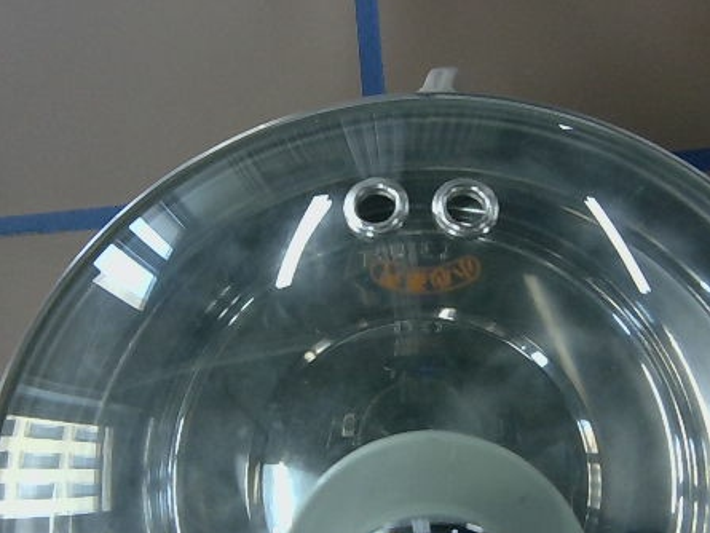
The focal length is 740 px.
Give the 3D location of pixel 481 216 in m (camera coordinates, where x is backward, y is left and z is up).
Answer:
(-0.218, -0.037, 0.015)

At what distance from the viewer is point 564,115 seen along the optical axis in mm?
187

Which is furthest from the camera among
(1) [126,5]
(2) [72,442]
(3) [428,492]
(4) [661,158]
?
(1) [126,5]

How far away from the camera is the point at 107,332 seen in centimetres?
20.8

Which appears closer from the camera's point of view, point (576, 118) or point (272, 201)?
point (576, 118)

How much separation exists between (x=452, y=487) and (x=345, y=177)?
97 millimetres

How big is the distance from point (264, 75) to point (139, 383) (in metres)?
0.17

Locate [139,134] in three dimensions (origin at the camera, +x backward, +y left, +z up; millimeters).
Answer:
(-342, 98, 60)

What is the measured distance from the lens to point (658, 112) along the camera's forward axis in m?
0.32

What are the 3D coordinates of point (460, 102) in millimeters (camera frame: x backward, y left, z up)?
(-190, -27, 42)

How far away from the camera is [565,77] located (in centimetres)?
32.6

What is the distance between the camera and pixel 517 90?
0.33 metres

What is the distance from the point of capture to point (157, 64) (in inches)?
13.52

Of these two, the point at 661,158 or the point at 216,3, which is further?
the point at 216,3

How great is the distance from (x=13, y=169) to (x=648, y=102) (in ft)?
0.94

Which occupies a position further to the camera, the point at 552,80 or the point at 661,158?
the point at 552,80

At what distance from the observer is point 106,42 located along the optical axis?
34.6 centimetres

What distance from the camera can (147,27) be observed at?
34.5cm

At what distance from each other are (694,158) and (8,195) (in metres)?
0.31

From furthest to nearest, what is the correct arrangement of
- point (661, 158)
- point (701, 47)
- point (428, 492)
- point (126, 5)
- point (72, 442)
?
point (126, 5) → point (701, 47) → point (72, 442) → point (661, 158) → point (428, 492)

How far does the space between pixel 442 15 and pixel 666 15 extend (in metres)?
0.10

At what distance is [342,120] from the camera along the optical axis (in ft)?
0.64

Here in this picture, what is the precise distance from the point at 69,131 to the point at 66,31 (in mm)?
47
